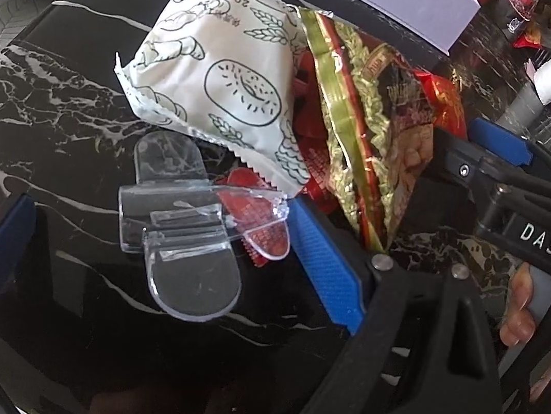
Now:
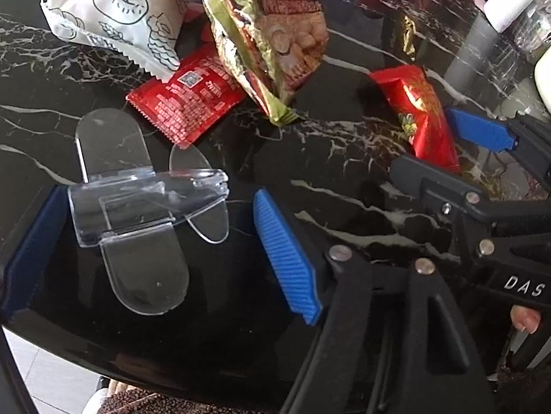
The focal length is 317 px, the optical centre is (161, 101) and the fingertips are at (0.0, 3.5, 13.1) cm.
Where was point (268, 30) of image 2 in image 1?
[391, 162]
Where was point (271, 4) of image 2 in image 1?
[397, 126]
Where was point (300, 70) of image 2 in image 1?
[404, 201]
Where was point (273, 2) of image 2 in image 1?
[399, 123]
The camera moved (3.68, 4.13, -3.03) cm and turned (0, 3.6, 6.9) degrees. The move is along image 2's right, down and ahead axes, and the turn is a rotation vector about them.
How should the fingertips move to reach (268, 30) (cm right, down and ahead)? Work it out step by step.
In image 1: (391, 162)
Lens distortion: too large to triangulate
Estimated depth ≈ 12.5 cm
Right of the camera ≈ 4.5 cm
Down from the camera ≈ -3.0 cm
From the fingertips = (right, down, depth) − fingertips = (4.5, -3.0, 12.5) − (0.0, 3.5, 13.1) = (4.5, -6.5, -0.6) cm
If I closed now, would that point be between the fingertips? no
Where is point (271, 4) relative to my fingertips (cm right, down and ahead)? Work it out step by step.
In image 1: (397, 126)
Lens distortion: too large to triangulate
Estimated depth ≈ 13.1 cm
Right of the camera ≈ 4.9 cm
Down from the camera ≈ -4.4 cm
From the fingertips = (right, down, depth) − fingertips = (4.9, -4.4, 13.1) − (0.0, 3.5, 13.1) = (4.9, -7.9, 0.0) cm
If I closed now, would that point be between the fingertips? no
